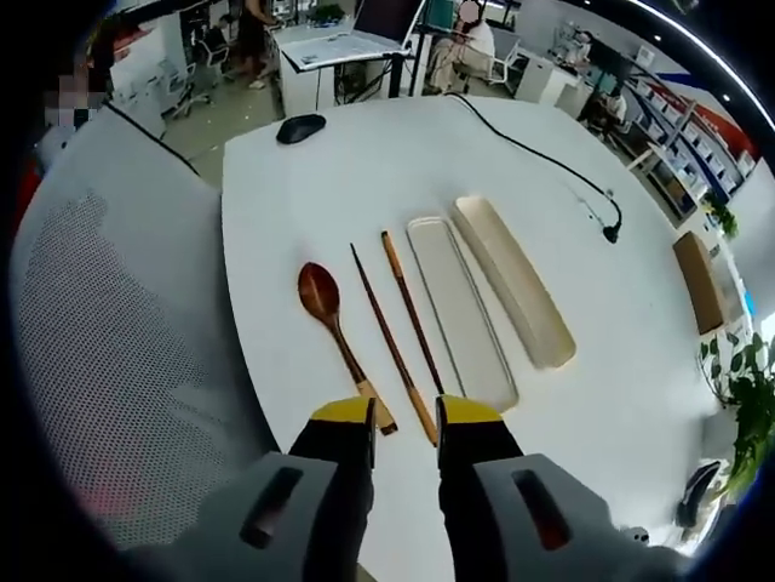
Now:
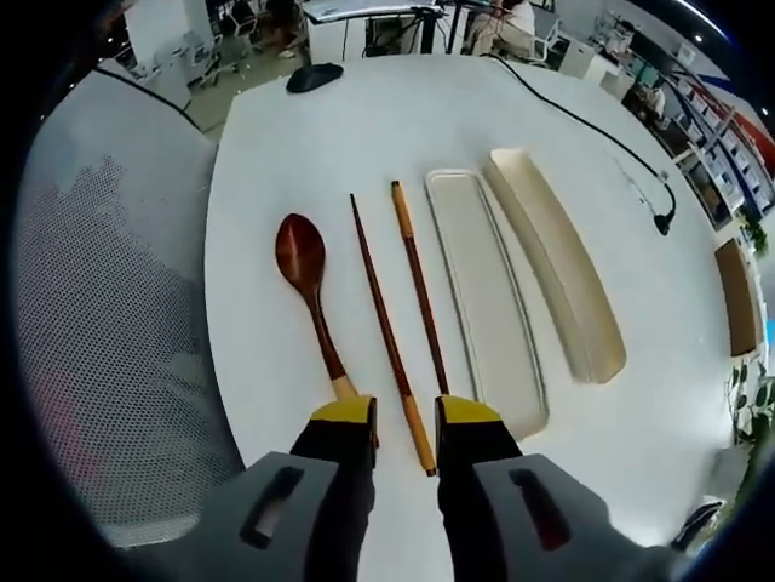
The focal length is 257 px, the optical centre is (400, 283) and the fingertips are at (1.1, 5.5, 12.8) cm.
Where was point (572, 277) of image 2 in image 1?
[526, 295]
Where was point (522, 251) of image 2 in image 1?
[484, 277]
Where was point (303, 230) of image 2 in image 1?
[319, 275]
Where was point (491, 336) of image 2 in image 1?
[467, 344]
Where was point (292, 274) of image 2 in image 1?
[316, 310]
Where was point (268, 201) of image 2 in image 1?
[281, 249]
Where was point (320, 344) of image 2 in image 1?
[344, 358]
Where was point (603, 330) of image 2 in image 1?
[555, 331]
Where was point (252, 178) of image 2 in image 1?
[262, 228]
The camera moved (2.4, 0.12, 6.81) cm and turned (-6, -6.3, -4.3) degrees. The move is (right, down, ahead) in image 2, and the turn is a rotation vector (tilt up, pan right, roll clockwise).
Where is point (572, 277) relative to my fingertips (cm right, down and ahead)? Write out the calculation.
In image 1: (526, 295)
Lens distortion: too large to triangulate
Depth ≈ 19.0 cm
Right of the camera ≈ 15.1 cm
Down from the camera ≈ -0.5 cm
From the fingertips = (right, down, depth) - fingertips = (15.1, -0.5, 19.0) - (1.1, 5.5, 12.8) = (14.0, -6.0, 6.2) cm
Between the fingers? no
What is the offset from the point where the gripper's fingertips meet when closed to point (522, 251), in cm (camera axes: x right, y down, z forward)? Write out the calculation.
In image 1: (484, 277)
Lens distortion: small
With the camera's turn undone = (484, 277) rotated by (6, 6.3, 4.3) degrees = (519, 257)
Shift in y = 257 - 251 = 6 px, too small to triangulate
Depth ≈ 20.8 cm
Right of the camera ≈ 10.8 cm
Down from the camera ≈ -2.8 cm
From the fingertips = (right, down, depth) - fingertips = (10.8, -2.8, 20.8) - (1.1, 5.5, 12.8) = (9.7, -8.3, 8.0) cm
Between the fingers? no
